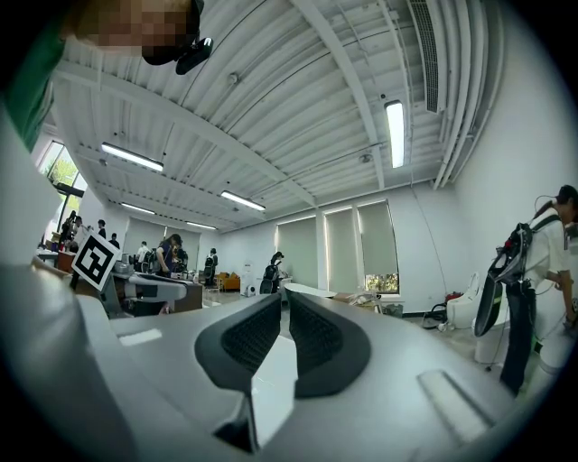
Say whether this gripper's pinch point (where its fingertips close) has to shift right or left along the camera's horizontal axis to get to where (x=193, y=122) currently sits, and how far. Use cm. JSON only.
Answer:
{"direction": "left", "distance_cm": 135.0}

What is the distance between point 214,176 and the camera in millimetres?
2975

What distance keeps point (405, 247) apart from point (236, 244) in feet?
18.016

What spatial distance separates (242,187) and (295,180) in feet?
4.696

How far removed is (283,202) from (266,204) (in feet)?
1.823

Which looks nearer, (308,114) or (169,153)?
(308,114)

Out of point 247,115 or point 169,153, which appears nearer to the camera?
point 247,115

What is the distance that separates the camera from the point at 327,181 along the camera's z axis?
321.2 cm

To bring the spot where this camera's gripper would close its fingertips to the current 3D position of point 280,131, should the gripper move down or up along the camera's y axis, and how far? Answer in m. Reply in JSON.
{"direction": "up", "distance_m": 1.570}

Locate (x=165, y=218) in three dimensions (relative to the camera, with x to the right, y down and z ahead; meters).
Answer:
(-5.092, -0.328, 4.633)

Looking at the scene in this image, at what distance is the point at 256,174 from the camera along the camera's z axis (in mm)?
2996

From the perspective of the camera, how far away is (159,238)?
4520 mm

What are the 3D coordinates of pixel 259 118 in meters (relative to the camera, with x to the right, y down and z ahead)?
(-0.398, -1.585, 1.676)

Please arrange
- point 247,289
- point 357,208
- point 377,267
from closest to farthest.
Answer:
point 377,267
point 357,208
point 247,289

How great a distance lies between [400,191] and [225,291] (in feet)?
20.329

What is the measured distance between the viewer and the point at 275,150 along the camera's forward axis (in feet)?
7.559

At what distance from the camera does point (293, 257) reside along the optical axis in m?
4.288

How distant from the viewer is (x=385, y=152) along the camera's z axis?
2.098 m

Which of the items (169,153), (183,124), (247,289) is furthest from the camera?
(247,289)

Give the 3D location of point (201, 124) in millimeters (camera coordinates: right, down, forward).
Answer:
(-1264, -1516, 1556)

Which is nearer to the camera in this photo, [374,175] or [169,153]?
[169,153]

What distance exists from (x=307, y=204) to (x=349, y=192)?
1273 mm

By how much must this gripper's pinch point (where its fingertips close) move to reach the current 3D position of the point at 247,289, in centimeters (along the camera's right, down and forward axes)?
(-135.4, 214.1, 433.1)

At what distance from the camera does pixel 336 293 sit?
110.74 inches

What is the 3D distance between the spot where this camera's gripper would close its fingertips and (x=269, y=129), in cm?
238.8

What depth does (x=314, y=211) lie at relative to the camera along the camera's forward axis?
13.818 feet

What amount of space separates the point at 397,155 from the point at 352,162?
940mm
